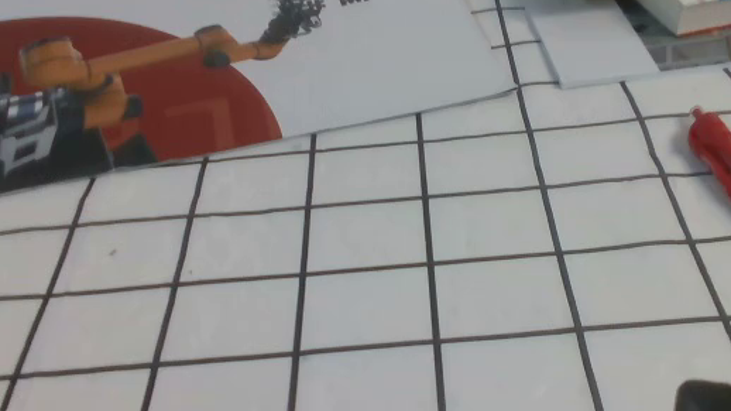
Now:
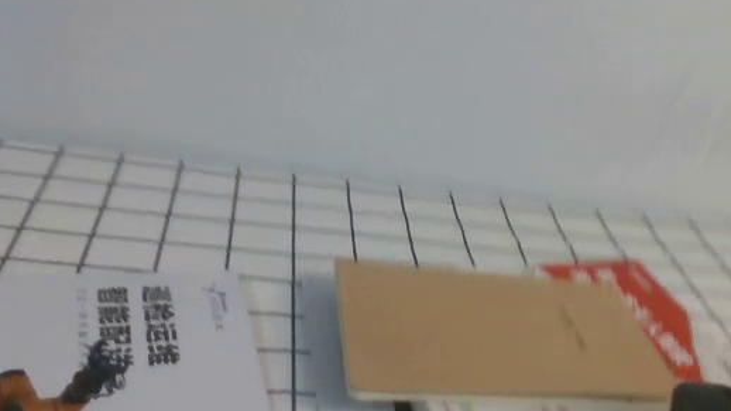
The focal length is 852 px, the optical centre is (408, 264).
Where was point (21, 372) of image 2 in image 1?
[218, 26]
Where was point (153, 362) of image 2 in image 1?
[345, 2]
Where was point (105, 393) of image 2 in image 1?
[303, 32]
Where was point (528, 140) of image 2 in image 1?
out of view
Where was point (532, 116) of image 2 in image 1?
out of view
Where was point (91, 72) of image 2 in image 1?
out of view
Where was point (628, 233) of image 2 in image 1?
out of view
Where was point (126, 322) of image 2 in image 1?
out of view
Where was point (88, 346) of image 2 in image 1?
out of view
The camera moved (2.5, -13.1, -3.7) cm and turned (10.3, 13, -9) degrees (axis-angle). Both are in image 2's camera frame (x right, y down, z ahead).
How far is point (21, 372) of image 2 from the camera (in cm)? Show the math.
Same point in image 1: (218, 26)
Lens distortion: small
With the camera's turn undone = (218, 26) rotated by (-10.3, -13, 9) degrees = (43, 130)
Parallax in y = 130 - 372 = -242 px
Pixels from centre = 130 - 264 = -134 px
Depth = (focal length * move down - pixels from centre * move ahead) / parallax = (852 * (-13.1) - (-134) * (-3.7)) / (-242) = (-11161.2 - 495.8) / (-242) = -11657 / (-242) = 48.2 cm
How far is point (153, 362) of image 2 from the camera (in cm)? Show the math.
Same point in image 1: (345, 2)
Lens distortion: small
With the camera's turn undone = (345, 2) rotated by (-10.3, -13, 9) degrees = (181, 134)
Parallax in y = 134 - 362 = -228 px
Pixels from centre = 134 - 264 = -130 px
Depth = (focal length * move down - pixels from centre * move ahead) / parallax = (852 * (-13.1) - (-130) * (-3.7)) / (-228) = (-11161.2 - 481) / (-228) = -11642.2 / (-228) = 51.1 cm
